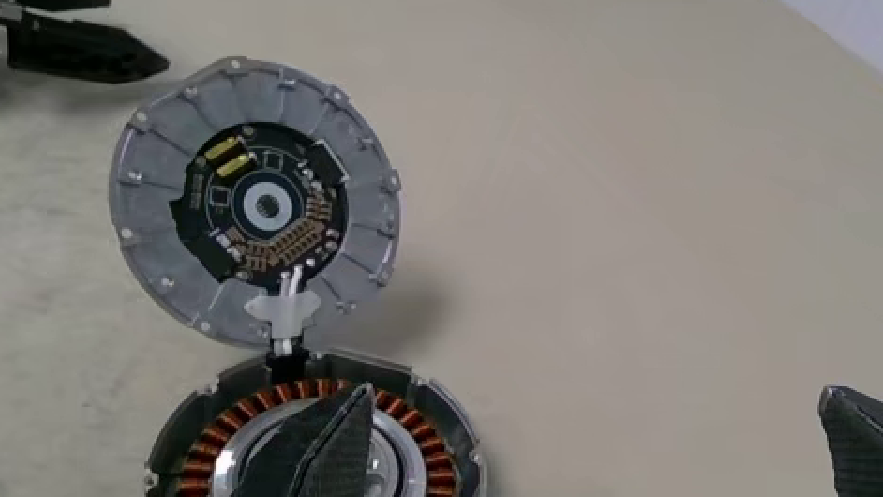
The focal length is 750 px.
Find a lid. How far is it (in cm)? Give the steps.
Location: (257, 212)
Edges: (111, 183), (397, 224)
Apparent size = sqrt((397 - 111)^2 + (224 - 183)^2) = 289 px
Real size ≈ 8.5 cm
Depth = focal length * real size / apparent size = 750 * 8.5 / 289 = 22.1 cm
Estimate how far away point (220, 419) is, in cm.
20.7
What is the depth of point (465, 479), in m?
0.213
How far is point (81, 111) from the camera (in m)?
0.357
